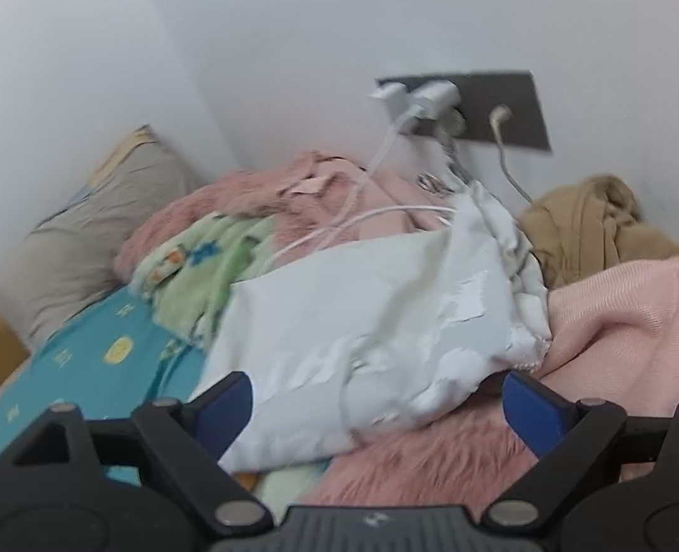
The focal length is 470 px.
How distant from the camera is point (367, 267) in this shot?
1.198 ft

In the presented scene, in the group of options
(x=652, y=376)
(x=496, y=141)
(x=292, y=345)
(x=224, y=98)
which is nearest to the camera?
(x=652, y=376)

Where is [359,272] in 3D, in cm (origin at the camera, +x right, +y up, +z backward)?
(1.6, 0.3, -36.3)

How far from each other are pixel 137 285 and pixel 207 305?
0.25m

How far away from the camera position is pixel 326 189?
21.69 inches

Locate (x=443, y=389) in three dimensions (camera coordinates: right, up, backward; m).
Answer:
(0.047, -0.052, -0.207)

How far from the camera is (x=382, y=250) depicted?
0.38 meters

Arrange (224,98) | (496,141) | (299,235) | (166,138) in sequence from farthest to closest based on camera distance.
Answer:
1. (166,138)
2. (224,98)
3. (299,235)
4. (496,141)

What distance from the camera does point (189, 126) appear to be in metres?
1.38

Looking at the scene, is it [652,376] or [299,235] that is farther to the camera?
[299,235]

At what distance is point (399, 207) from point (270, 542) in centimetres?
46.3

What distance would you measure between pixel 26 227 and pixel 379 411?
54.58 inches

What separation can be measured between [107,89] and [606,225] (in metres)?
1.39

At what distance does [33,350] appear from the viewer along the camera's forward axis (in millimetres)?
1080

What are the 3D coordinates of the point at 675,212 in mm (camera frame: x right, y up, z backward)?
(294, 55, -332)

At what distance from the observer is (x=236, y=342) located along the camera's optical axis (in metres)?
0.40

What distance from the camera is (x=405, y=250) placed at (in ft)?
1.19

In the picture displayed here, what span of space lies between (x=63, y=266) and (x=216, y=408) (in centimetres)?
121.7

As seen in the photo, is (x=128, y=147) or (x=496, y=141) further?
(x=128, y=147)

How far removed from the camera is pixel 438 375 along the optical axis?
0.21 metres

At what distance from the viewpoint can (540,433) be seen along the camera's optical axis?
0.10 metres

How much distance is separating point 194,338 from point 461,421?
606 mm
